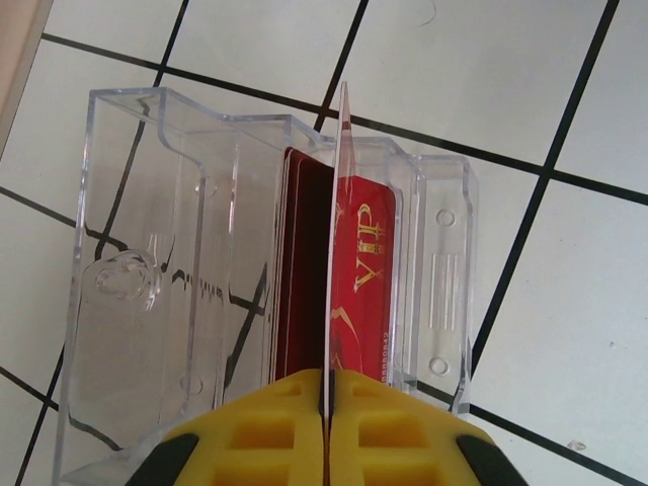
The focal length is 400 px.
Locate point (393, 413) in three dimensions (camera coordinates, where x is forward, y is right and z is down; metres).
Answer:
(0.070, 0.013, 0.030)

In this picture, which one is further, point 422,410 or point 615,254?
point 615,254

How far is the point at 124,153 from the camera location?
0.22 m

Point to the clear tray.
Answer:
(132, 273)

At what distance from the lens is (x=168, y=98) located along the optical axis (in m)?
0.22

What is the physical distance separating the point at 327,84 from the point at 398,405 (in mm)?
157

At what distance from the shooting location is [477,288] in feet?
0.54

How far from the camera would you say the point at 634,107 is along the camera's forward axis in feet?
0.49

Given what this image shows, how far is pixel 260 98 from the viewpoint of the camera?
199 mm

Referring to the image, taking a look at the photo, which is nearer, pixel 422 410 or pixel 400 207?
pixel 422 410

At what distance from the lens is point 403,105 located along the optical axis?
0.18 m

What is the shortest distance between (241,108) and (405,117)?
3.25 inches

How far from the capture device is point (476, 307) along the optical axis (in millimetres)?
163

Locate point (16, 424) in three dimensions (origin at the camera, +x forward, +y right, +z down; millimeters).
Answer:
(232, -179, 105)

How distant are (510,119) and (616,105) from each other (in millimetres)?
37

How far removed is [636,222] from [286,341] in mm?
138

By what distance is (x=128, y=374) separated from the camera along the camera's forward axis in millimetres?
208

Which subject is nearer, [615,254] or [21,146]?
[615,254]
